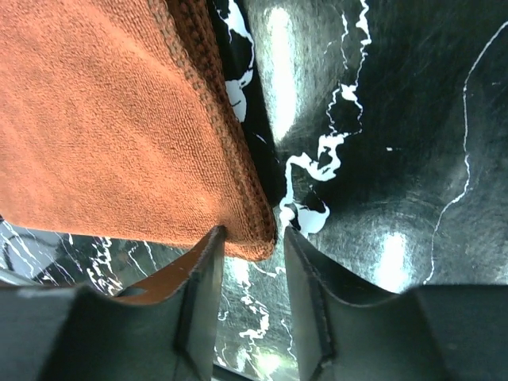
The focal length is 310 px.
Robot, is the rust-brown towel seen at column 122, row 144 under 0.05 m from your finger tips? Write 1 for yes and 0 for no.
0
